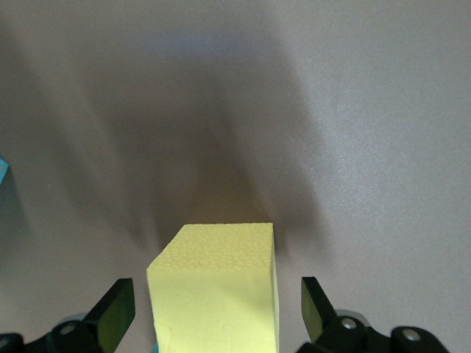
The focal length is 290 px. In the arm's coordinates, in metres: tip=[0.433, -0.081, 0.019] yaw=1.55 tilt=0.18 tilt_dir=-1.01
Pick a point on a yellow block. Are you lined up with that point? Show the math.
Yellow block: at (213, 288)
Where the gripper would land: (218, 281)
Offset right in the picture ~ 0.006 m
Offset up in the picture ~ 0.021 m, after correcting for the viewing angle (in raw pixels, the point is below the landing spot)
Picture right, in the arm's axes = (cos(yaw), sin(yaw)) = (cos(1.55), sin(1.55)) = (0.021, 1.000)
Picture up, in the arm's axes = (-sin(yaw), cos(yaw)) = (-1.000, 0.021)
Move = offset right * picture right + offset up * picture up = 0.006 * (0.021, 1.000) + 0.021 * (-1.000, 0.021) = (-0.021, 0.006) m
New position = tip + move = (0.433, -0.081) + (-0.021, 0.006) = (0.412, -0.075) m
Length of the move = sqrt((-0.021)**2 + 0.006**2) = 0.022 m
Lined up (within 0.02 m)? 0.022 >= 0.02, so no
